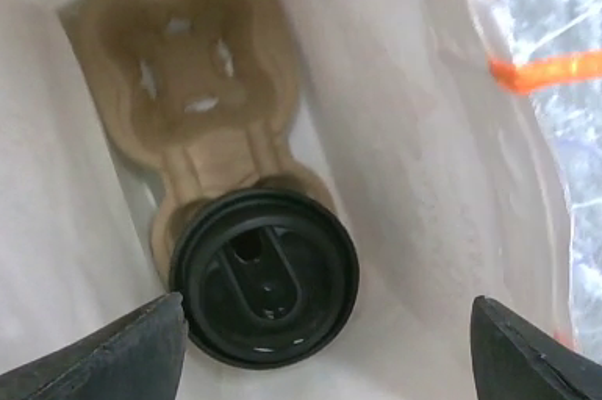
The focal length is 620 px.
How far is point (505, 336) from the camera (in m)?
0.116
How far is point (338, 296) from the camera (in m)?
0.295
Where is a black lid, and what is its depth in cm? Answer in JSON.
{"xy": [263, 261], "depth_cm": 28.6}
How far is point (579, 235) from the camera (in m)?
0.507
